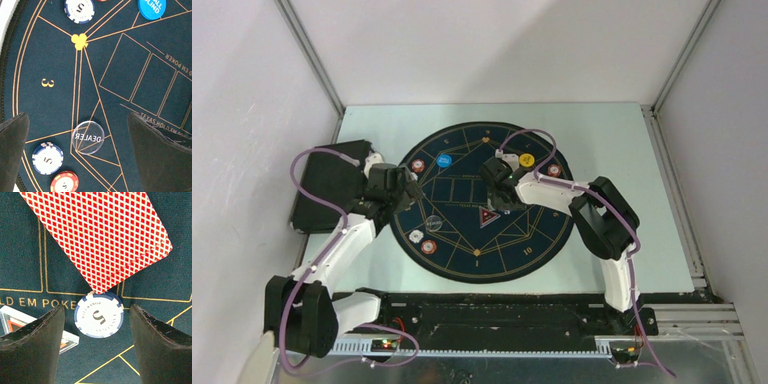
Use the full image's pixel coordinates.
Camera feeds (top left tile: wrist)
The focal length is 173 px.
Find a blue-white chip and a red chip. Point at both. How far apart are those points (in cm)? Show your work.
Blue-white chip: at (47, 158), depth ≈ 23.3 cm
Red chip: at (64, 182), depth ≈ 24.8 cm
Offset in the image plane ≈ 4.6 cm
Depth offset = 24.8 - 23.3 = 1.5 cm
Distance = √(offset in the image plane² + depth offset²) = √(4.6² + 1.5²) = 4.8 cm
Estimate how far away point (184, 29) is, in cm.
29.6
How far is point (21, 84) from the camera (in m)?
0.222
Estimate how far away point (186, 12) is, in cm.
29.4
